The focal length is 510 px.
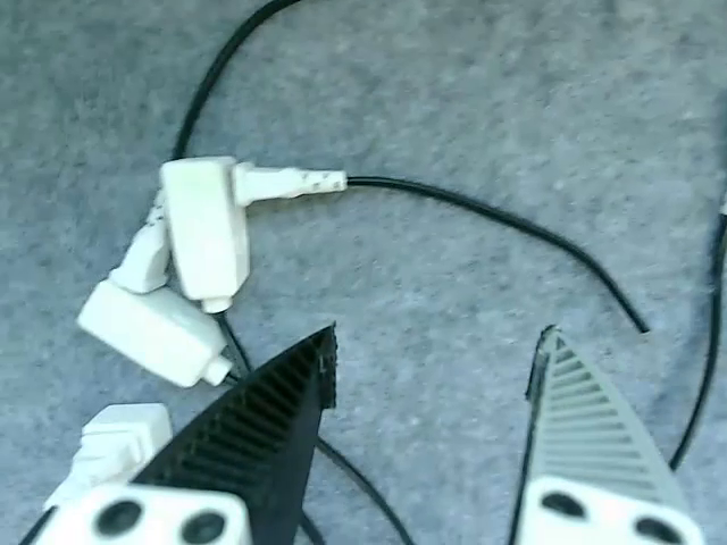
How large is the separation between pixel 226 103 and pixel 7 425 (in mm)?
178

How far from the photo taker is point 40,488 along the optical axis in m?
0.241

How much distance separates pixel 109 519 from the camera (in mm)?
73

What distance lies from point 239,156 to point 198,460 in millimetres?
132

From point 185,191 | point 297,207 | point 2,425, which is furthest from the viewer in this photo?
point 2,425

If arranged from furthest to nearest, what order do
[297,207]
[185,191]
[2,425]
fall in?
1. [2,425]
2. [297,207]
3. [185,191]

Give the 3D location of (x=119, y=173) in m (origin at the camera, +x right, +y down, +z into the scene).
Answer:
(-0.094, -0.039, 0.199)

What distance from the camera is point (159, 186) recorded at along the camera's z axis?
7.82 inches

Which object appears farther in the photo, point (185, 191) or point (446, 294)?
point (446, 294)

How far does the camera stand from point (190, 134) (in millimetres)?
189

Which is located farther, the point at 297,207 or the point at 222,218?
the point at 297,207

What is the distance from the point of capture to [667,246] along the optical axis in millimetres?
188

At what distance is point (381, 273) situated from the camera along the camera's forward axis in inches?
7.85

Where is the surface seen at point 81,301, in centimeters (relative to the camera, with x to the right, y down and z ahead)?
(-11.8, 1.2, 21.4)

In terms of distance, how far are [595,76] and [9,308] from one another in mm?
247

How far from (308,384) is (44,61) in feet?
0.551

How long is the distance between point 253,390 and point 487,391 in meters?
0.128

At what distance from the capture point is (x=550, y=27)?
0.568 feet

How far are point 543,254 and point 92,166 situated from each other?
17.5cm

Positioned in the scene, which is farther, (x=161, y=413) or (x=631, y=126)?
(x=161, y=413)

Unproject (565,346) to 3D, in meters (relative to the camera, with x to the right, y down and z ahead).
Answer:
(0.045, 0.016, 0.116)

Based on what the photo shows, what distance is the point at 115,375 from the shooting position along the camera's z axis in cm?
22.2

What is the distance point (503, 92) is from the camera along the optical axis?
0.589 ft
